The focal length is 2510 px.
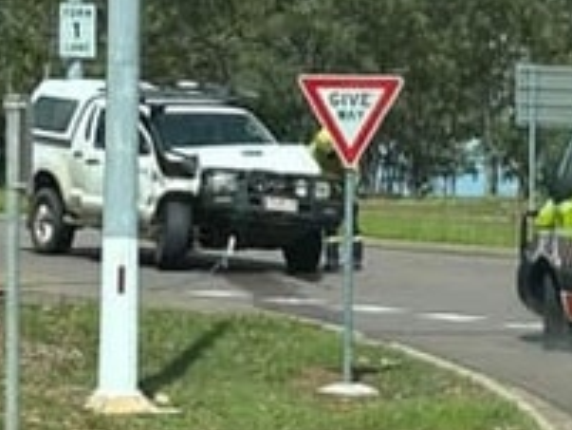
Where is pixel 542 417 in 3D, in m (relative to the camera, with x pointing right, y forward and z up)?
(1.85, 18.07, -1.46)

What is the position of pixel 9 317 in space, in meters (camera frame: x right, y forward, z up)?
(-1.15, 10.55, -0.43)

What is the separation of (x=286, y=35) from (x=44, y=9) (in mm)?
7342

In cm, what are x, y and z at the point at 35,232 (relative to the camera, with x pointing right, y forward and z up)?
(-329, 3318, -23)

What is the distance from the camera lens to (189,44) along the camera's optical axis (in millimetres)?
70741

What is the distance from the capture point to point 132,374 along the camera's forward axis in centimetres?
1740

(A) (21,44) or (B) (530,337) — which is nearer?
(B) (530,337)

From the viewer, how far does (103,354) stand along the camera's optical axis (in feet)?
56.9

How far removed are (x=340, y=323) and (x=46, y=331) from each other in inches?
184

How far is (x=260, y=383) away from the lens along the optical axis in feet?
63.5

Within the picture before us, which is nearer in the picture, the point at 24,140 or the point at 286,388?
the point at 24,140

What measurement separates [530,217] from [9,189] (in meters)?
13.4

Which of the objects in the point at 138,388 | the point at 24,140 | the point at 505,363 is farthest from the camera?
the point at 505,363

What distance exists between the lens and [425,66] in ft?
233

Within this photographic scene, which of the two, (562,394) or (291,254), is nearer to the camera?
(562,394)

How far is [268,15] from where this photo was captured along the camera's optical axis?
233 feet

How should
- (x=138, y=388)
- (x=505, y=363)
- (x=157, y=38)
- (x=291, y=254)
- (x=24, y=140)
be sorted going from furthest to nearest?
(x=157, y=38) → (x=291, y=254) → (x=505, y=363) → (x=138, y=388) → (x=24, y=140)

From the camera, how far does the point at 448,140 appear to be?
7733 cm

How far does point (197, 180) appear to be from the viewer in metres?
29.4

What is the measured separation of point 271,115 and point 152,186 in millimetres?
42898

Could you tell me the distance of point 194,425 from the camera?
16897 millimetres

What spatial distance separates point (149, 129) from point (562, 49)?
4662 cm

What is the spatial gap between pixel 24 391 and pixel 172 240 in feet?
39.3
